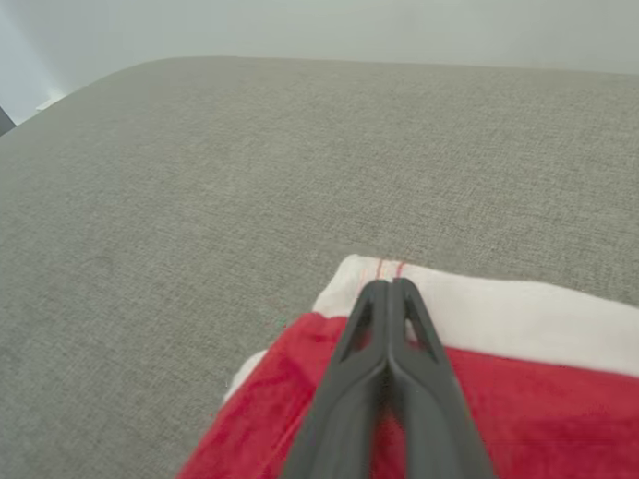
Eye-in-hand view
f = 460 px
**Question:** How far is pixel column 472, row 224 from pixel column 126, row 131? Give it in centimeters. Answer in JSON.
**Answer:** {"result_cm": 29.9}

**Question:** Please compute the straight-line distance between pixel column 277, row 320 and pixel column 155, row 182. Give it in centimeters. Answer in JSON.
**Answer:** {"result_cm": 15.5}

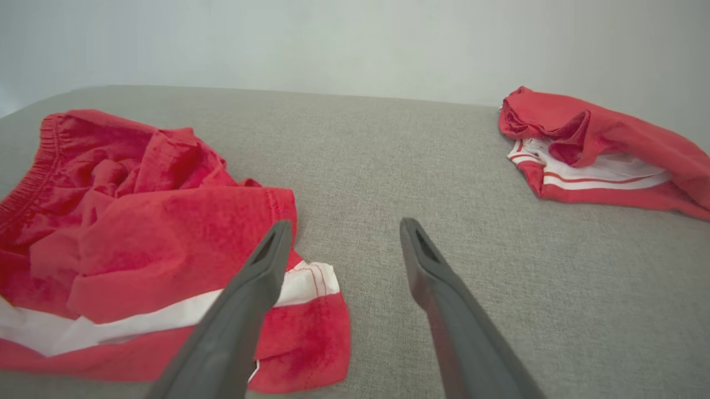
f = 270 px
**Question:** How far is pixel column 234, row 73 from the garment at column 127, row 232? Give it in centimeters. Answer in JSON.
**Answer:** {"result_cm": 60.8}

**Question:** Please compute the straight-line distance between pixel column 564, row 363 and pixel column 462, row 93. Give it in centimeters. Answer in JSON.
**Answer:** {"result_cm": 54.2}

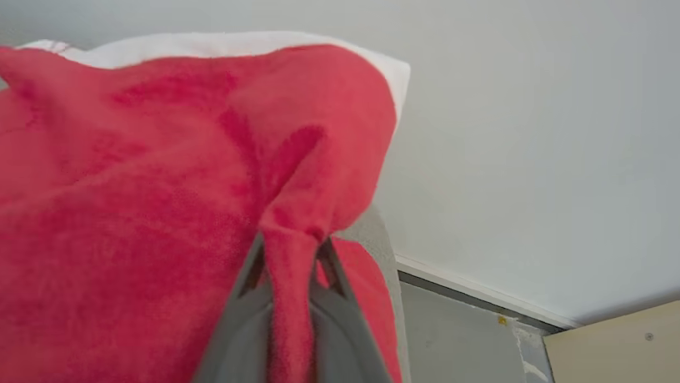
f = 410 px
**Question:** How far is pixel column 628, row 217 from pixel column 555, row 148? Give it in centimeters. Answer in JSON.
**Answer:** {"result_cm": 20.0}

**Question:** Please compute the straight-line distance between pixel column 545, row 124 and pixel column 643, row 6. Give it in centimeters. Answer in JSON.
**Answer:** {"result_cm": 13.5}

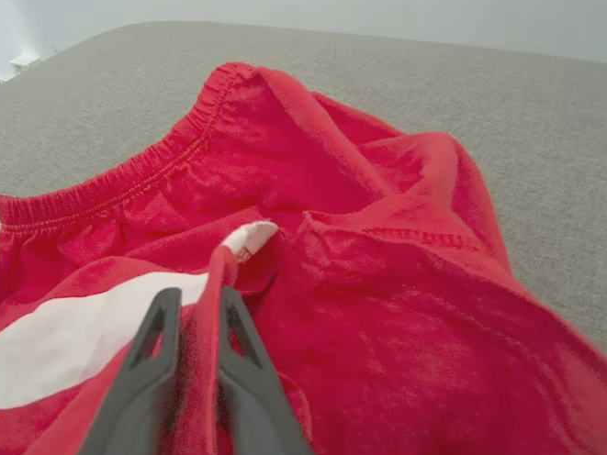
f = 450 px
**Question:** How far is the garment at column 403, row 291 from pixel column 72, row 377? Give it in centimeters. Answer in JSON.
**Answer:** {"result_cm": 10.5}

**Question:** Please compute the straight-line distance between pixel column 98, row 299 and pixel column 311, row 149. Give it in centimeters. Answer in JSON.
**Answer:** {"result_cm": 10.1}

